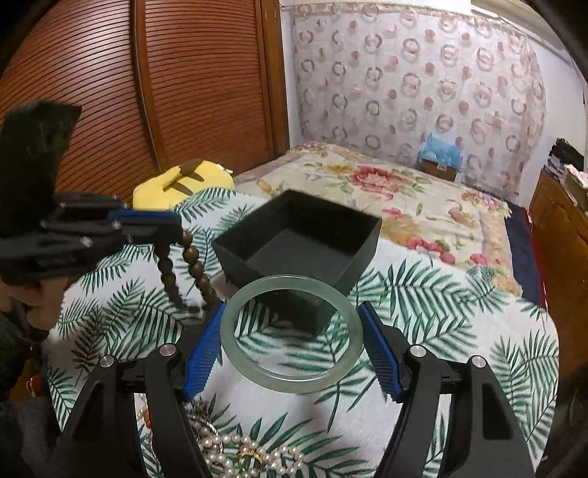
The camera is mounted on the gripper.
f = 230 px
(1) The wooden wardrobe at pixel (165, 92) — depth? Roughly is fine. Tell me briefly.
Solution: I'd estimate 63 centimetres.
(2) How much further away from here is the black box at pixel (294, 235) than the surface at (340, 220)? Roughly is fine. Tell me briefly.
Solution: About 5 centimetres further away.
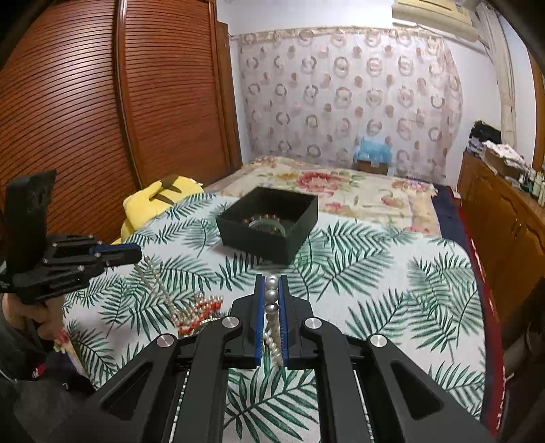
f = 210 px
(3) The floral cover at pixel (340, 190) — depth? Roughly is fine. Tell me briefly.
Solution: I'd estimate 113 centimetres.
(4) How much further away from here is the surface at (360, 141) than the yellow plush toy at pixel (159, 197)? Roughly is fine. Tell me briefly.
Solution: About 109 centimetres further away.
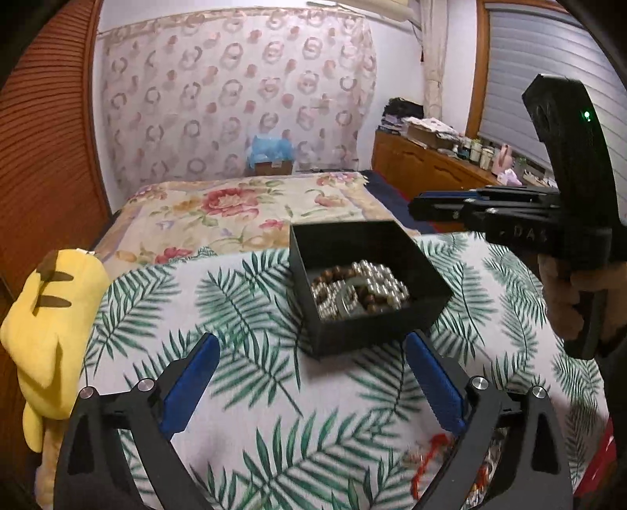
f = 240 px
(5) The wooden cabinet at pixel (423, 172) — depth? Roughly is fine. Tell me briefly.
Solution: I'd estimate 155 centimetres.
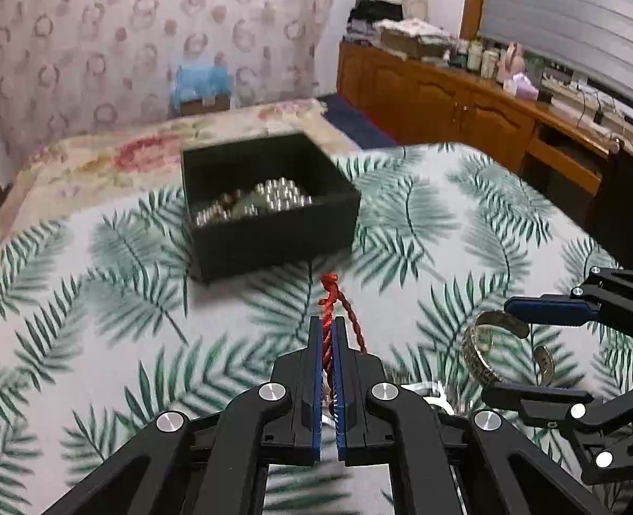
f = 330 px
(6) The surface at (558, 393) — depth? Roughly is fine. Tell me briefly.
Solution: I'd estimate 11 centimetres.
